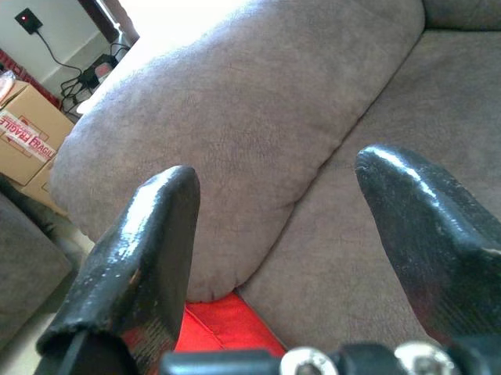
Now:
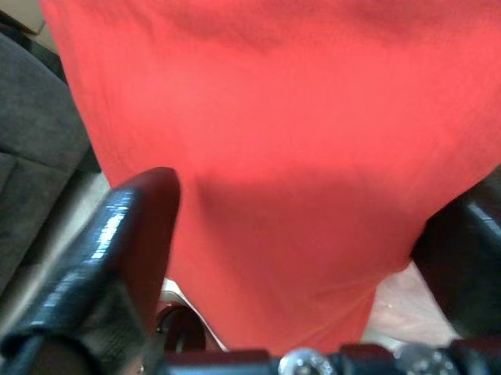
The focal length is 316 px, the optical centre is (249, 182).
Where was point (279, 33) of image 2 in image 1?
out of view
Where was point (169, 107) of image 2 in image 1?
out of view
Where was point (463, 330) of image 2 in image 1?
on the gripper
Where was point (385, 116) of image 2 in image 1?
out of view
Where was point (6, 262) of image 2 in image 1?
out of view
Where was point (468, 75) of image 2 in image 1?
out of view
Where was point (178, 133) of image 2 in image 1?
out of view
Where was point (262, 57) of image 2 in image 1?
out of view
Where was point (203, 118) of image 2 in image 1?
out of view
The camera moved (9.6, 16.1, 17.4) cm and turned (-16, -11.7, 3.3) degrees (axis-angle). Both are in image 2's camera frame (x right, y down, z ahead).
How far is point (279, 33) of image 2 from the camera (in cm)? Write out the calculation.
Match in image 1: out of view, so can't triangulate
Depth ≈ 7.6 cm
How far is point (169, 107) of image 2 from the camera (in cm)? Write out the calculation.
Match in image 1: out of view, so can't triangulate
Depth ≈ 10.9 cm
